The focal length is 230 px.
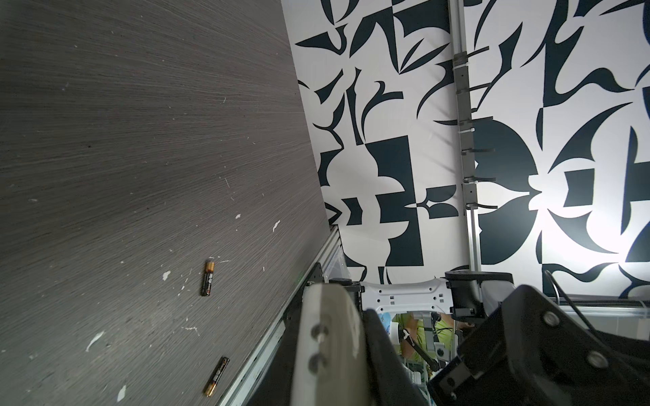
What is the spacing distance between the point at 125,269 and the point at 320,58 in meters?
0.682

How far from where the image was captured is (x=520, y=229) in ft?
2.188

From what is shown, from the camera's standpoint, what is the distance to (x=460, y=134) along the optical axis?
2.048ft

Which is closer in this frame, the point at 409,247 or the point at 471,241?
the point at 471,241

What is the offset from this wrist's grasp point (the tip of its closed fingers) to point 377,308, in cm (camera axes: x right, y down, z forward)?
(9.8, 18.0, 39.8)

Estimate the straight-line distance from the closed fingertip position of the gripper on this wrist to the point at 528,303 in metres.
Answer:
0.125

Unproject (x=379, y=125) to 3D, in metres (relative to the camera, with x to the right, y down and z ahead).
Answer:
(0.143, -0.199, 0.706)

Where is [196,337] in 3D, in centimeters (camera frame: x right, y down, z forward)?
(-18.2, 17.9, 30.2)

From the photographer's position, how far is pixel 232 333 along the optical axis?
356mm

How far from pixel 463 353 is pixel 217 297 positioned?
12.64 inches

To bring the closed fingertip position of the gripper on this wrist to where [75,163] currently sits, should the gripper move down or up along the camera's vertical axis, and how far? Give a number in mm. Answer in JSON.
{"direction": "up", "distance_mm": 77}

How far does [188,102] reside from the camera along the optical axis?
1.078ft

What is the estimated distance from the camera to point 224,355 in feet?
1.112

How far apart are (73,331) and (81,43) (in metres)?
0.254

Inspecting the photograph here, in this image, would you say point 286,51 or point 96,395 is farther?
point 286,51

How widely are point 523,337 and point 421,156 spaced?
62.6 cm

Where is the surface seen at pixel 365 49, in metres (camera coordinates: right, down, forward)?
(0.093, -0.393, 0.661)

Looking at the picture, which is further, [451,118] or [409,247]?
[409,247]

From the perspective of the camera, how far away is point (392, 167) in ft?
2.392

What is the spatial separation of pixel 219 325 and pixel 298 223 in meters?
0.289

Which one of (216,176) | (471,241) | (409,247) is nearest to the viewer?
(216,176)

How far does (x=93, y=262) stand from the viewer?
216 mm

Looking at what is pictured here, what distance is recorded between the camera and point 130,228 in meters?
0.247

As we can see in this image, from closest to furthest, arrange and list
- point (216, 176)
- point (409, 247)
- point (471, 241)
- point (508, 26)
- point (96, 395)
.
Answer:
point (96, 395), point (216, 176), point (508, 26), point (471, 241), point (409, 247)

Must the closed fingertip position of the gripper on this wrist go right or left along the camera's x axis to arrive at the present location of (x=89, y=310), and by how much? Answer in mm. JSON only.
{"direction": "left", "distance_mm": 225}

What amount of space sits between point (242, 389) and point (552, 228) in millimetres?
837

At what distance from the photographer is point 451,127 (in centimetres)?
65.1
